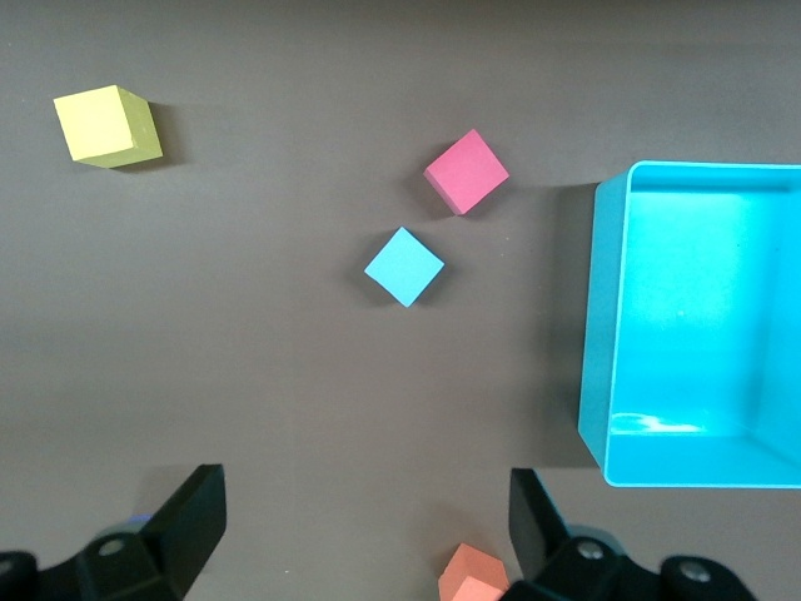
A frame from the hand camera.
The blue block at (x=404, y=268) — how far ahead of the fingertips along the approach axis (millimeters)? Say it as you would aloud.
Three hundred thirty-six millimetres.
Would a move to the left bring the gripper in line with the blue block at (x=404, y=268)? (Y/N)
N.
